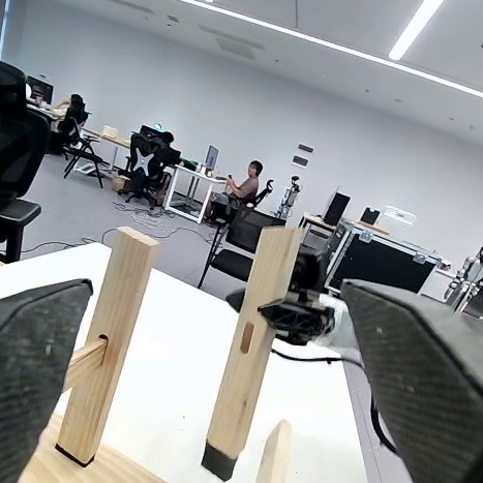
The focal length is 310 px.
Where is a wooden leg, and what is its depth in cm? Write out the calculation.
Position in the image: (278, 245)
Edges: (232, 347), (268, 357)
Apparent size = √((268 - 232)² + (357 - 347)²) = 37 px
True size ≈ 3.7 cm
Depth = focal length · true size / apparent size = 310 · 3.7 / 37 = 31.0 cm
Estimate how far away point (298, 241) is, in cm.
30.6
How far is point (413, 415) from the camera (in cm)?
6.3
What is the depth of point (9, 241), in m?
1.037
